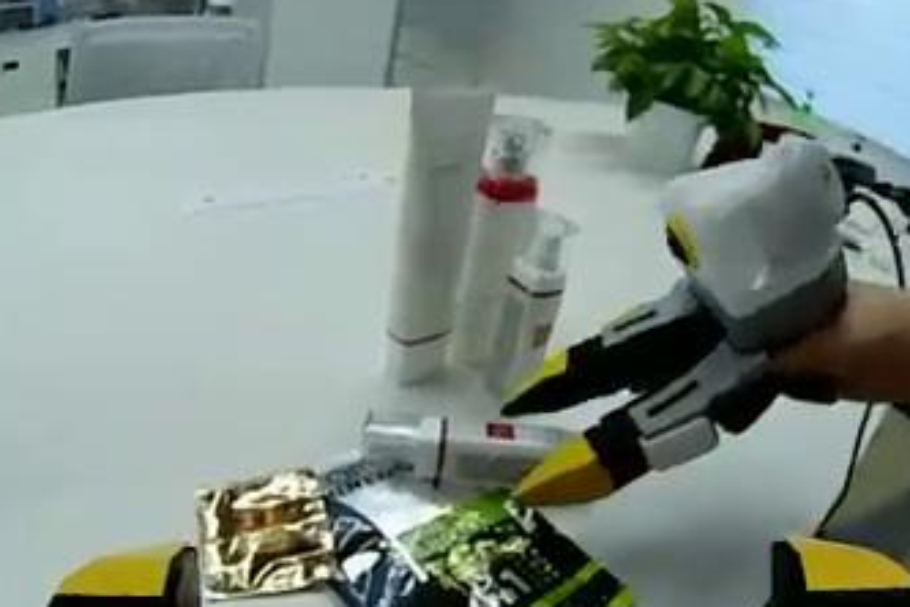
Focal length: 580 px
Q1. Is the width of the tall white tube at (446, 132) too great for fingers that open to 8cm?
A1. no

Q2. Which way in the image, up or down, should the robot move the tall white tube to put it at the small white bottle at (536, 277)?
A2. down

